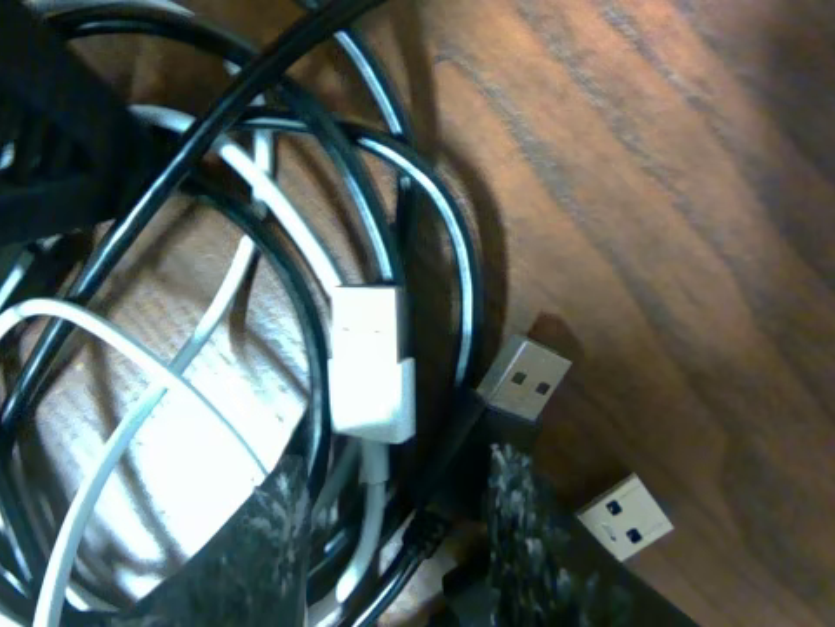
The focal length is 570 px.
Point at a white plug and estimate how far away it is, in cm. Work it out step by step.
Location: (627, 521)
Opposite edges: (606, 494), (644, 547)
Apparent size = sqrt((644 - 606)**2 + (547 - 494)**2) = 65 px
True size ~ 1.1 cm
Depth = focal length * true size / apparent size = 570 * 1.1 / 65 = 9.6 cm
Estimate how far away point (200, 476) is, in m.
0.117
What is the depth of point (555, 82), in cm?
10.1
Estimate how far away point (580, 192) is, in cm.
10.1
